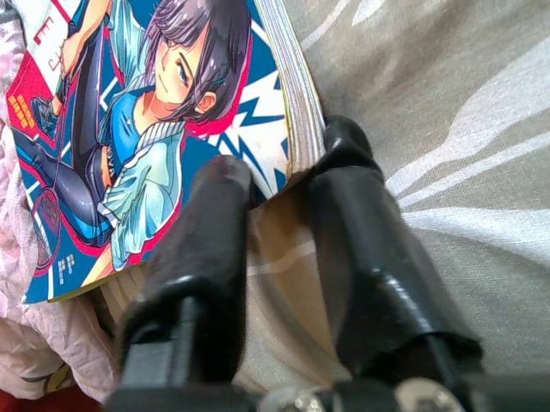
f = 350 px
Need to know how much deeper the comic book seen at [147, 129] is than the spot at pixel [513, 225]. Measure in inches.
roughly 2.7 inches
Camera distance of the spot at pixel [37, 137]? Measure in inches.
roughly 8.4 inches
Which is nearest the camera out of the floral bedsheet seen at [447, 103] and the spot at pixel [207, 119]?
the floral bedsheet seen at [447, 103]
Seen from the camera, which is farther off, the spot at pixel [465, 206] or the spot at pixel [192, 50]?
the spot at pixel [192, 50]
